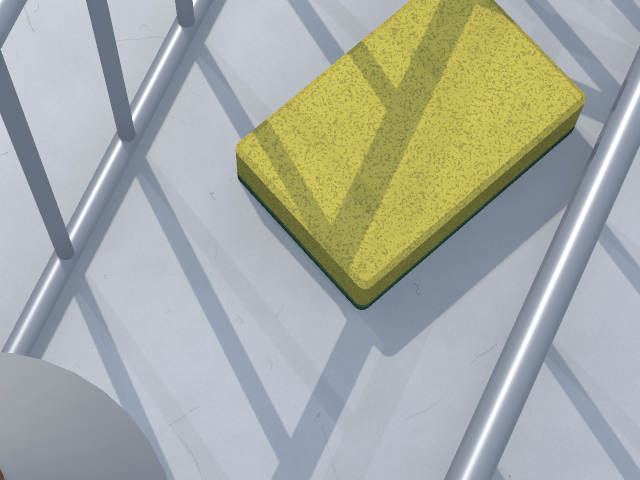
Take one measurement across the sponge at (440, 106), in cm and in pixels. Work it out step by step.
Real span ~ 10.6 cm
Edge pixels: (290, 236), (525, 33)
Span in pixels = sqrt((525 - 290)**2 + (236 - 33)**2) = 311 px
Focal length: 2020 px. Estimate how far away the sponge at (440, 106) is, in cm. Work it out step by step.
Distance = focal length * real span / span in pixels = 2020 * 10.6 / 311 = 68.8 cm
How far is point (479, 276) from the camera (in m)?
0.70
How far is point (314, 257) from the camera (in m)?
0.69
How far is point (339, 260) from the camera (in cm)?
66.8
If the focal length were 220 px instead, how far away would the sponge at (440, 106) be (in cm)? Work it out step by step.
Distance = focal length * real span / span in pixels = 220 * 10.6 / 311 = 7.5 cm
